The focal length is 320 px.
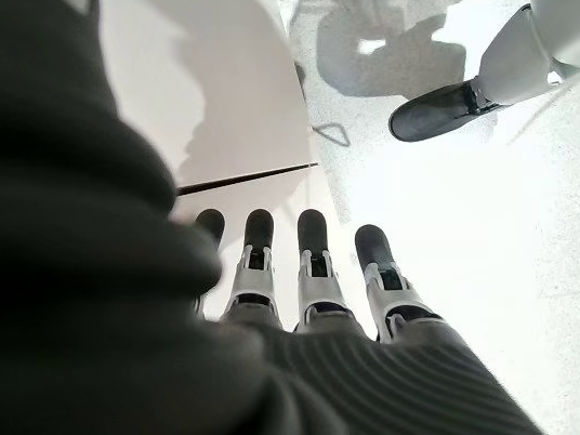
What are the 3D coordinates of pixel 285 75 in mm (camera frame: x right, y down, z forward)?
(-7, -189, 427)

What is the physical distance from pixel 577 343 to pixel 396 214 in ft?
1.097

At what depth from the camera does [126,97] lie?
131mm

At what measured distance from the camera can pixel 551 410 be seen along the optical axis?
1.885ft

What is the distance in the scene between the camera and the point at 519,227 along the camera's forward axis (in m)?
0.534

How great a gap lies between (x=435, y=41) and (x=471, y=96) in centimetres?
12.6

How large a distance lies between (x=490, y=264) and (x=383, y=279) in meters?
0.539

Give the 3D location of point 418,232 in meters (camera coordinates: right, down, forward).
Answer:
(0.213, 0.024, 0.568)

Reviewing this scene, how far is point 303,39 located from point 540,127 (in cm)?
37.9

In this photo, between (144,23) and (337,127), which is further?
(337,127)

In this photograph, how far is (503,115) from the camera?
51.1 cm

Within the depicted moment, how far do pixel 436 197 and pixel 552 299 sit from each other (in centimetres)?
23.1

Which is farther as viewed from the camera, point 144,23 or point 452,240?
point 452,240

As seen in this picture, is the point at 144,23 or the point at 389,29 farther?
the point at 389,29

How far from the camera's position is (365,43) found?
0.531 m

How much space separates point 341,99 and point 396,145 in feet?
0.392

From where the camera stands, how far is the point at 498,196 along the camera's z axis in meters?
0.533

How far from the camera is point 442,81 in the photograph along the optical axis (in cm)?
52.0

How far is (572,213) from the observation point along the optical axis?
0.514 metres

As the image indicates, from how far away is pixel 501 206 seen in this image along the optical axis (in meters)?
0.535

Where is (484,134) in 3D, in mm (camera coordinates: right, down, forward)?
(291, -126, 522)
